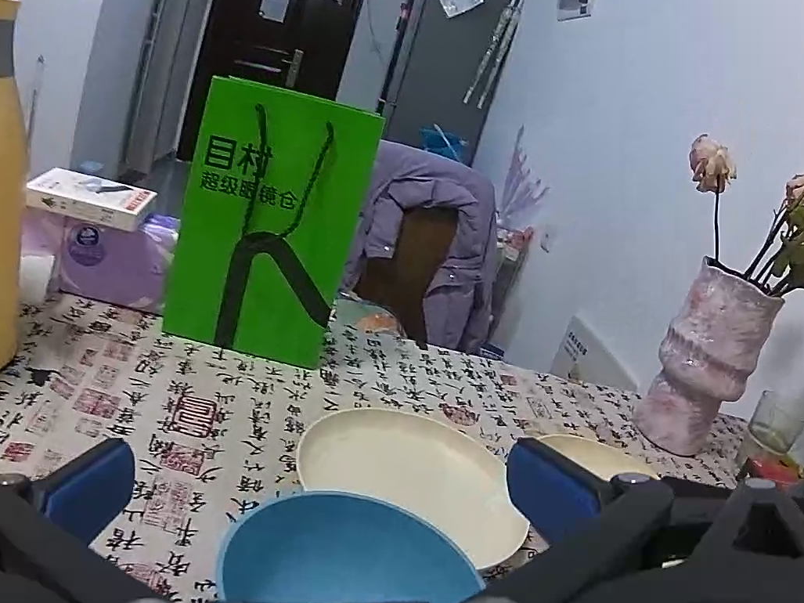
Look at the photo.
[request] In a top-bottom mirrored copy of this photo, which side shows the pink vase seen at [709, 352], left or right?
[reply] Right
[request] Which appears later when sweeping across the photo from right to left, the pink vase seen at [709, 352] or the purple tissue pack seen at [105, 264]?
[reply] The purple tissue pack
